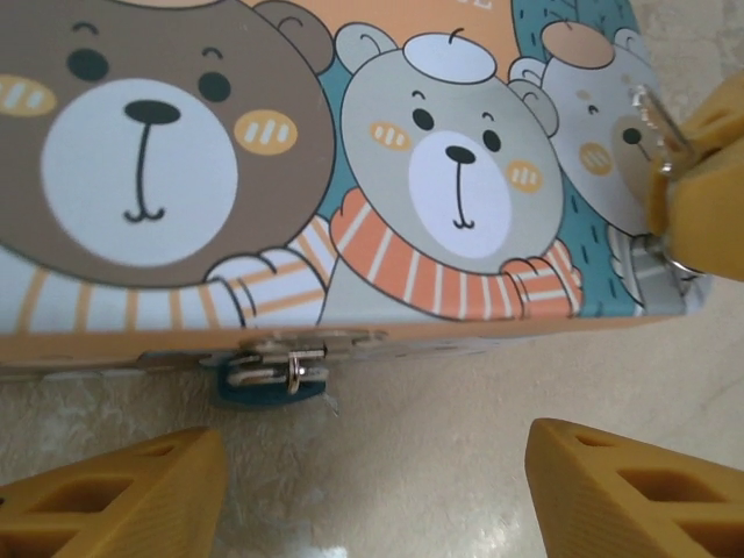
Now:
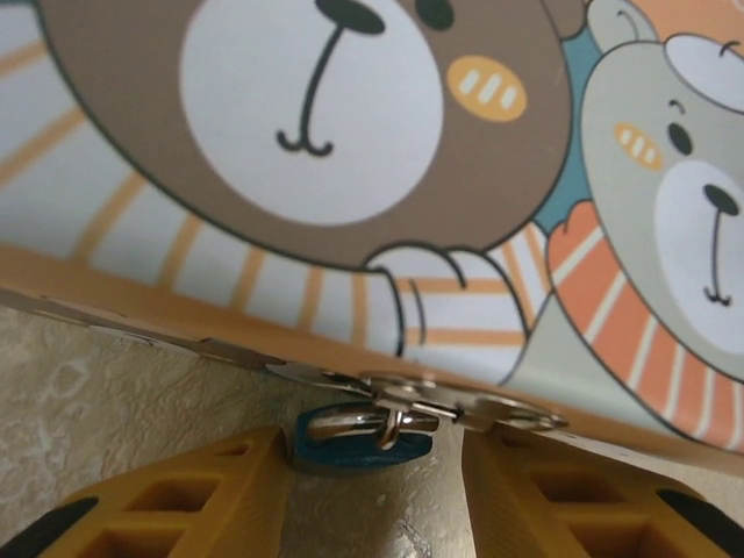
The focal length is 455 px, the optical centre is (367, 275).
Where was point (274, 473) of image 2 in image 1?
on the gripper
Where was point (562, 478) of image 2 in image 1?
on the gripper
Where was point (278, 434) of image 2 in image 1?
on the gripper
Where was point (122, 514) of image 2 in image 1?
on the gripper
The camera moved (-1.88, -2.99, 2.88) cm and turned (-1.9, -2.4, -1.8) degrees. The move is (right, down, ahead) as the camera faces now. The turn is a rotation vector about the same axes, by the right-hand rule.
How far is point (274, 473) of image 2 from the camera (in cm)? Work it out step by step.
Same point in image 1: it moves with the camera, so can't triangulate
Depth by eye ≈ 8.3 cm
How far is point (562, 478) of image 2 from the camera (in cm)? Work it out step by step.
Same point in image 1: it moves with the camera, so can't triangulate
Depth by eye ≈ 7.1 cm
